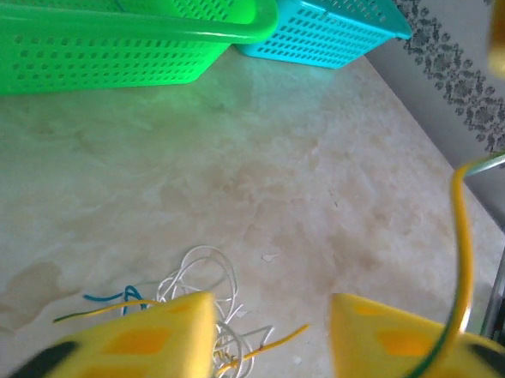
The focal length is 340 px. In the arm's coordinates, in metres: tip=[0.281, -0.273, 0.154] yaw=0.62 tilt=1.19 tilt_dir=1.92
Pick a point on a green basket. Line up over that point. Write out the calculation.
Green basket: pixel (69, 38)
Where the gripper would land: (135, 373)
Error right in the image ≈ -0.088 m
Error up in the image ≈ 0.129 m
Image right, in the arm's axes = (cos(yaw), sin(yaw)) = (cos(0.62), sin(0.62)) = (0.814, 0.581)
Image up, in the arm's axes = (-sin(yaw), cos(yaw)) = (-0.581, 0.814)
Move = error right × image right + error up × image up = -0.088 × (0.814, 0.581) + 0.129 × (-0.581, 0.814) = (-0.147, 0.054) m
New position = tip + move = (0.281, -0.273) + (-0.147, 0.054) = (0.134, -0.219) m
Length of the move = √((-0.147)² + 0.054²) = 0.157 m
Lined up already (within 0.02 m)? 0.157 ≥ 0.02, so no
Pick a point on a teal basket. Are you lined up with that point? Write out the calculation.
Teal basket: pixel (334, 18)
Where the gripper would land: (135, 373)
Error right in the image ≈ 0.090 m
Error up in the image ≈ 0.304 m
Image right, in the arm's axes = (cos(yaw), sin(yaw)) = (cos(0.62), sin(0.62)) = (0.814, 0.581)
Image up, in the arm's axes = (-sin(yaw), cos(yaw)) = (-0.581, 0.814)
Move = error right × image right + error up × image up = 0.090 × (0.814, 0.581) + 0.304 × (-0.581, 0.814) = (-0.103, 0.300) m
New position = tip + move = (0.281, -0.273) + (-0.103, 0.300) = (0.178, 0.027) m
Length of the move = √((-0.103)² + 0.300²) = 0.317 m
Lined up (within 0.02 m)? 0.317 ≥ 0.02, so no
